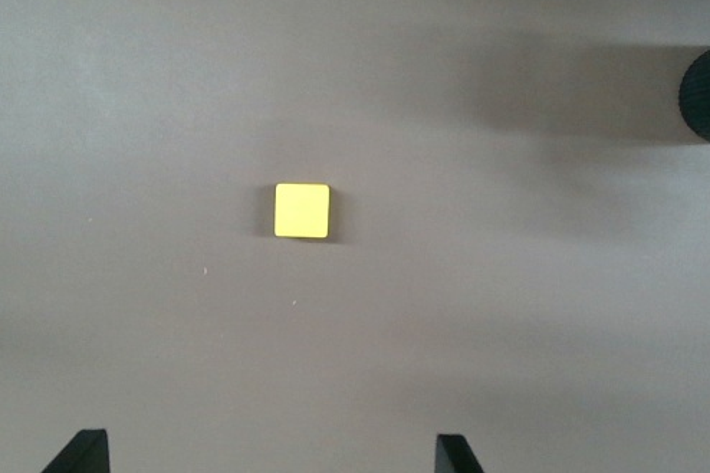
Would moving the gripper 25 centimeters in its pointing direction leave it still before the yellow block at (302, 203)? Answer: Yes.
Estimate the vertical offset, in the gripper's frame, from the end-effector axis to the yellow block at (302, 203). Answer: Up 5.7 centimeters.
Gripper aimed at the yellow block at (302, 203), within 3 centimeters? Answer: No.
